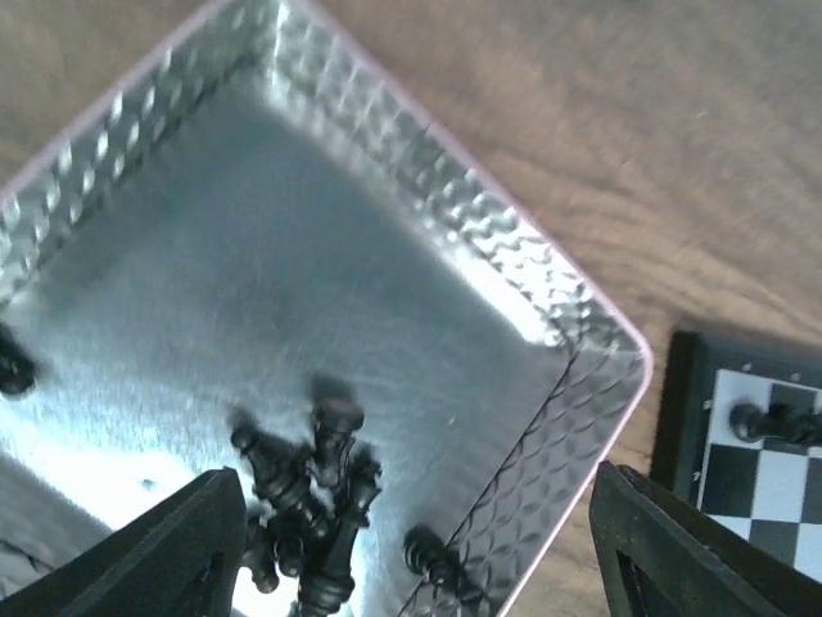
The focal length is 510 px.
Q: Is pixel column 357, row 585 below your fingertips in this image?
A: yes
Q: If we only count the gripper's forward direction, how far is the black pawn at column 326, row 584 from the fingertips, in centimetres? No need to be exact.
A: 4 centimetres
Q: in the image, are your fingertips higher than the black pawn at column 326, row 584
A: yes
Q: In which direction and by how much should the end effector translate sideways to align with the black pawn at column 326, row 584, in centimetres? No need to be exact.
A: 3 centimetres to the left
